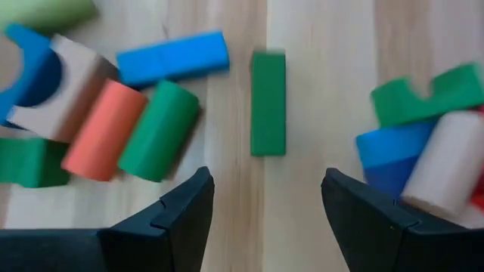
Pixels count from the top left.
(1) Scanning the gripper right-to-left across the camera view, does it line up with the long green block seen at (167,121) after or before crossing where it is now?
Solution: after
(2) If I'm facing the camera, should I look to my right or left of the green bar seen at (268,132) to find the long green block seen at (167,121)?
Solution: right
